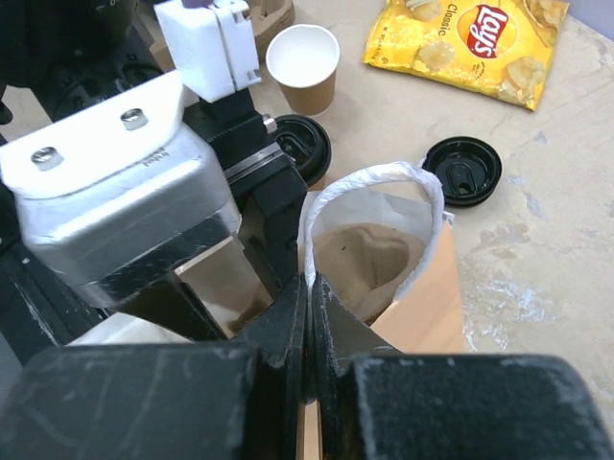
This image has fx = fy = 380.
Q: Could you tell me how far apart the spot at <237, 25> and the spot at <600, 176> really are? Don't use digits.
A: Fifty-three centimetres.
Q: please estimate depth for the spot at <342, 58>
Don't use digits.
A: Fifty-four centimetres.
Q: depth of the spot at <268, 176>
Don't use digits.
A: Fifteen centimetres.
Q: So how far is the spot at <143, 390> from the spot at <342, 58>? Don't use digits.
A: Fifty-eight centimetres.
